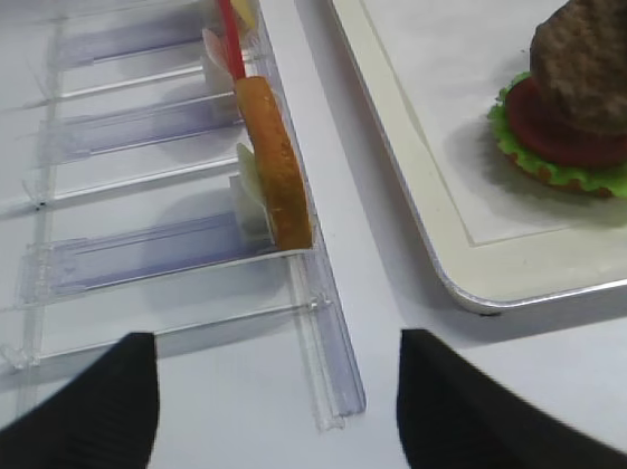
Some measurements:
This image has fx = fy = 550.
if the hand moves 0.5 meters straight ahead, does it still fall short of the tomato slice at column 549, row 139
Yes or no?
no
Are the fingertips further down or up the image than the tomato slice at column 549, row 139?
down
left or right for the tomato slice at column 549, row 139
right
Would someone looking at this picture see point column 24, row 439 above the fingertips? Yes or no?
no
